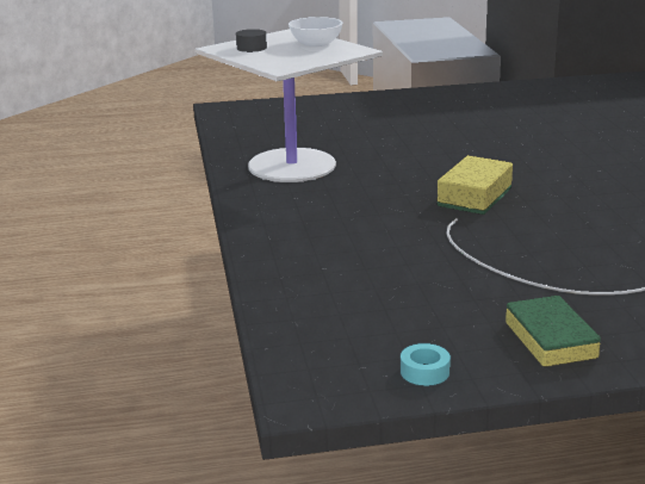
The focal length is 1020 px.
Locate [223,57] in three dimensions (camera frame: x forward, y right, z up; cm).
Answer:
(151.5, -14.7, 27.3)

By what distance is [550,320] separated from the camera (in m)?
1.12

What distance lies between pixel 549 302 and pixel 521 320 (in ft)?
0.18

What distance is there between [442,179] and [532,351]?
1.374 ft

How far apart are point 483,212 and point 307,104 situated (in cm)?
59.3

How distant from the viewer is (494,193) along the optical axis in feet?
4.79

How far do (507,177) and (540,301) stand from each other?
38.1 cm

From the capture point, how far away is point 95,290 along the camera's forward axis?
9.078ft

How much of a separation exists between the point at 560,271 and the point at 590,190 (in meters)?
0.28

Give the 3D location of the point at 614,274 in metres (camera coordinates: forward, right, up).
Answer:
(1.266, 0.363, -0.041)

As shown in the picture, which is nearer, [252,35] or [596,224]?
[596,224]

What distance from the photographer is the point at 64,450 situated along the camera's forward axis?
212.4cm

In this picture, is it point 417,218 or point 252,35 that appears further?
point 252,35

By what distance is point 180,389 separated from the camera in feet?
7.61

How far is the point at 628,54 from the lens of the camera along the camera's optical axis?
7.074 feet

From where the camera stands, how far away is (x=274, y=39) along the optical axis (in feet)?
5.27

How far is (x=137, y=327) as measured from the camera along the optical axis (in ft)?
8.46

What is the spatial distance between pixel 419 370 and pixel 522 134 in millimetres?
809

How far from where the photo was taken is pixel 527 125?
5.865 feet

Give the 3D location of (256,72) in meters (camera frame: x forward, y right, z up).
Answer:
(1.454, -0.093, 0.242)
